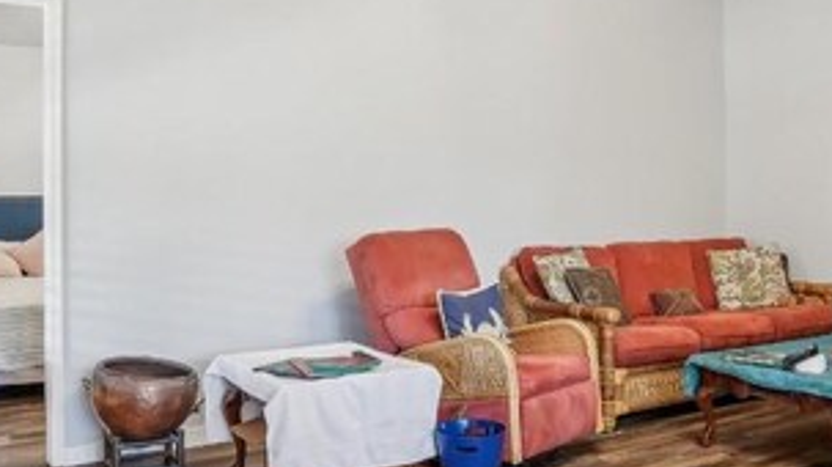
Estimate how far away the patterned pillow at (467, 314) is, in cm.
434.0
